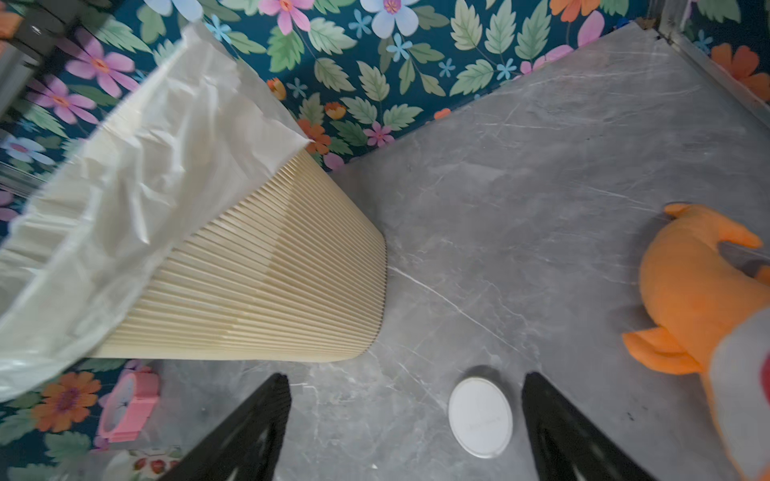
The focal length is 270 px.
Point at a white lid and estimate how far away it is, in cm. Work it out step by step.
Location: (479, 408)
Endpoints: (449, 417), (512, 417)
Size in pixels = 512 − 449 = 63 px
Actual size ≈ 6.3 cm
Depth = focal length × actual size ÷ size in pixels = 270 × 6.3 ÷ 63 = 27.0 cm
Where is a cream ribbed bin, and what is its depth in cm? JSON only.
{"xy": [271, 286], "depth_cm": 22.2}
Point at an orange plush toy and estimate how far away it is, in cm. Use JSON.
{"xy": [707, 304], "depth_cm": 19.0}
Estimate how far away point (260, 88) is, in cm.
20.8
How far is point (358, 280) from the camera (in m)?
0.34
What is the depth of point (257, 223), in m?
0.21
